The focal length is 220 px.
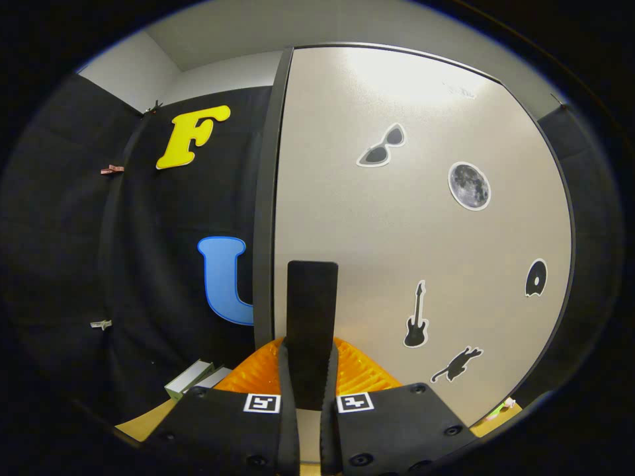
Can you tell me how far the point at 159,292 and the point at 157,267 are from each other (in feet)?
0.342

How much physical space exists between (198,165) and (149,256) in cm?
41.6

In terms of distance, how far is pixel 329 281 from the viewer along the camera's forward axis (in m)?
0.113

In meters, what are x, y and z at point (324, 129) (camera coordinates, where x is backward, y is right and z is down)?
(-0.157, 0.007, -0.104)

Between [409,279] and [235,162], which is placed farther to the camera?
[235,162]

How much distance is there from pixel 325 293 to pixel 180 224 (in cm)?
67.8

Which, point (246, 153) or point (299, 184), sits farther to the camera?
point (246, 153)

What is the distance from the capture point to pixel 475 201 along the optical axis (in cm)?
14.3

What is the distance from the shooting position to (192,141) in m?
0.629

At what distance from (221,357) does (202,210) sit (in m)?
0.577

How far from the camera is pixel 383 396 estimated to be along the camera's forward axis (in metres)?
0.058

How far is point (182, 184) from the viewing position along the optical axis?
61.2 centimetres

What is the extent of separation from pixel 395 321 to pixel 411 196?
0.109 metres

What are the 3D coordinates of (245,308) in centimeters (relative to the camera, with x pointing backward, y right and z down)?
(-58.0, -21.6, 24.2)

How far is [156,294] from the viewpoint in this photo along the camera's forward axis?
57.3cm

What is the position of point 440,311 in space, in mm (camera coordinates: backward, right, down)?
(-139, 100, 65)

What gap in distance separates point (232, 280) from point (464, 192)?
60.9 cm

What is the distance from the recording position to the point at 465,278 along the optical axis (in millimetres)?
140

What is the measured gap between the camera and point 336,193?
0.497ft

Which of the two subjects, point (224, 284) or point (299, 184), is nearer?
point (299, 184)

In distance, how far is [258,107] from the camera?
2.165ft
